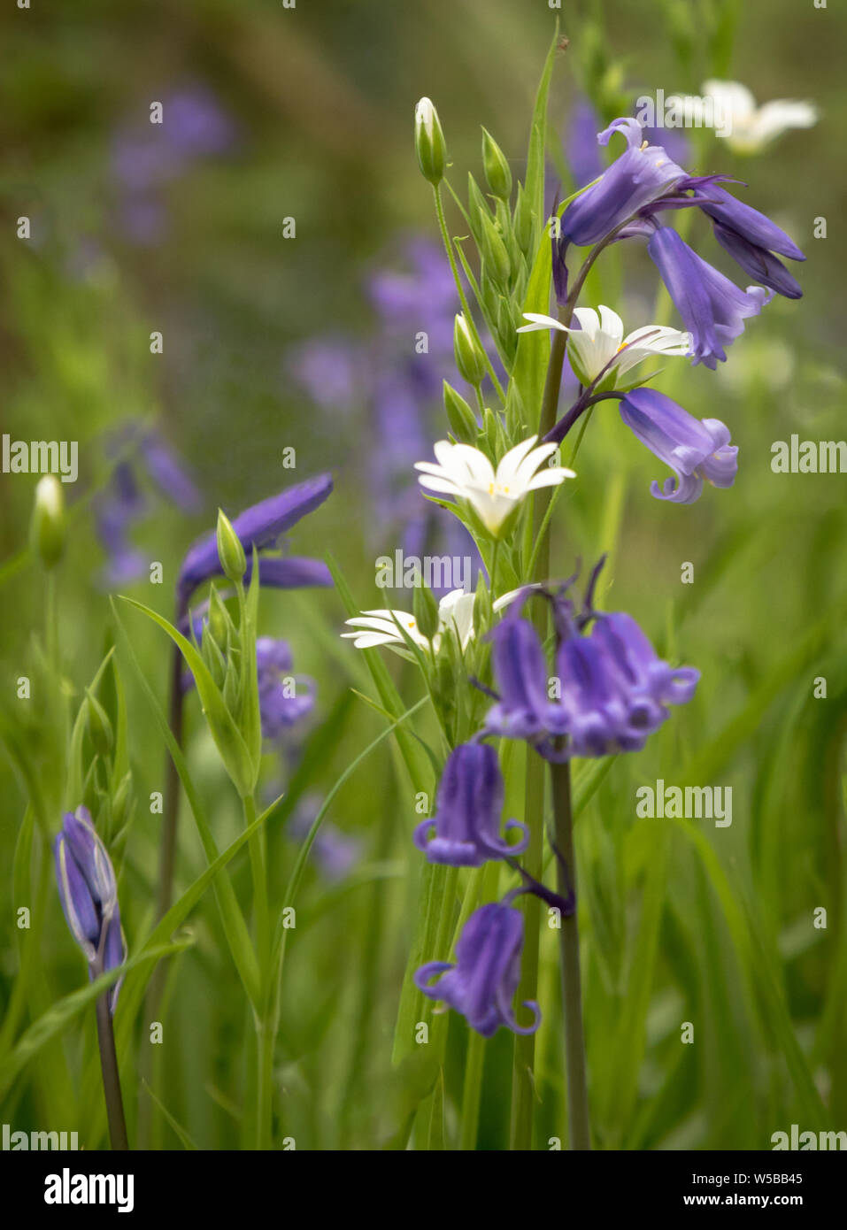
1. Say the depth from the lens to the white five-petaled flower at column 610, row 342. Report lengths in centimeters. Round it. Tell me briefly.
21 cm, roughly.
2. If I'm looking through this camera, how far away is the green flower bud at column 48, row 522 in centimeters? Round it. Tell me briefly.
Roughly 24 cm from the viewpoint.
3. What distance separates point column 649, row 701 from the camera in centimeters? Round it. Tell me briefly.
19 cm.
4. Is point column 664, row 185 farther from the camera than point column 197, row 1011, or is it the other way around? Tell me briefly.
Point column 197, row 1011 is more distant.
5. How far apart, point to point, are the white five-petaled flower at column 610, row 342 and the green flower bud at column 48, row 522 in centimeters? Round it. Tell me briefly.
That's roughly 9 cm.
